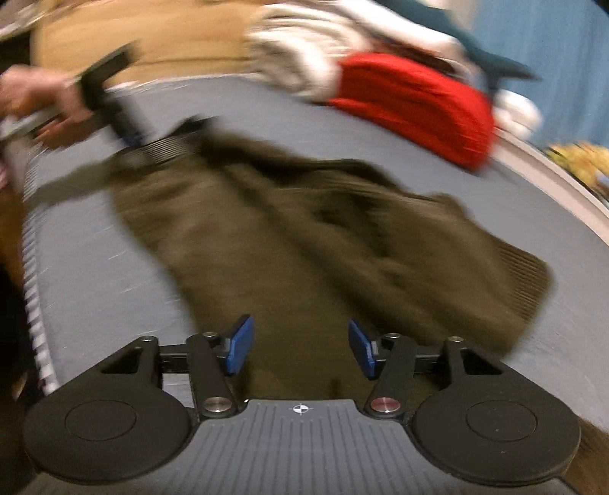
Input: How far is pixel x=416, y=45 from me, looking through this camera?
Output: approx. 77.9cm
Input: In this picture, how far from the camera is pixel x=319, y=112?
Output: approx. 91.2cm
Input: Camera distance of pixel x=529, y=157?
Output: approx. 101.2cm
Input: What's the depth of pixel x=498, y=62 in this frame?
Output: approx. 66.6cm
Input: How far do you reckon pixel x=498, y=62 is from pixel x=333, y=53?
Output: approx. 66.6cm
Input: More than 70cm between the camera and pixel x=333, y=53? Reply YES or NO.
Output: YES
